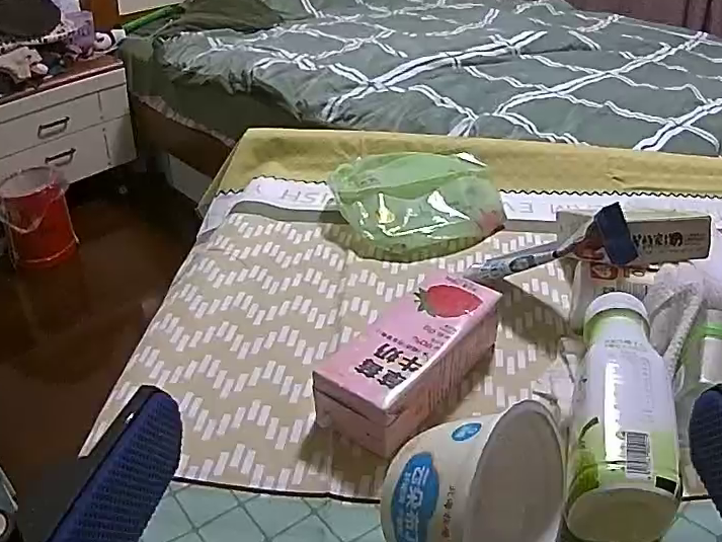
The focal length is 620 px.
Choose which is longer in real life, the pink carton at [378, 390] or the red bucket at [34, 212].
red bucket
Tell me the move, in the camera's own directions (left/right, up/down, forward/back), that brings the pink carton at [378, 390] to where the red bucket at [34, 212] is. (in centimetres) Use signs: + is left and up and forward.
[113.1, 11.6, 128.3]
